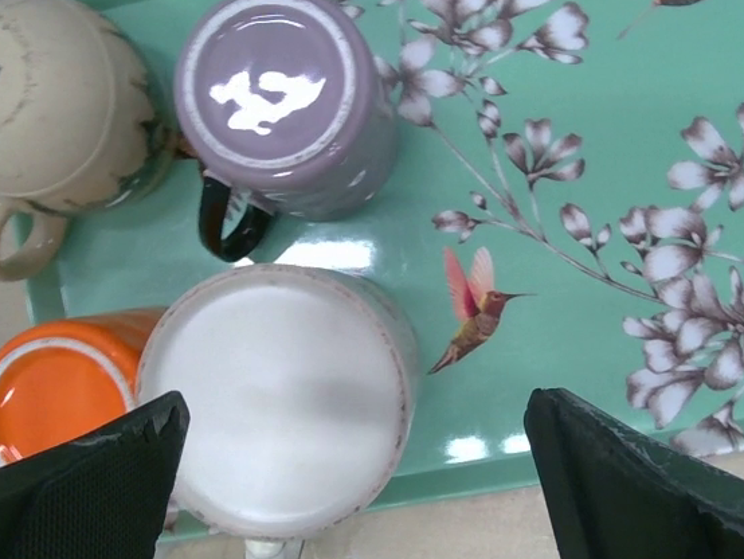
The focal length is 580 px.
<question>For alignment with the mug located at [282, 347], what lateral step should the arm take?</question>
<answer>left 34 millimeters</answer>
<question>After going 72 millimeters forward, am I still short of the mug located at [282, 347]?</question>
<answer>nope</answer>
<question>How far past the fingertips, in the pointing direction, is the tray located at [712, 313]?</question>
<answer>119 millimeters</answer>
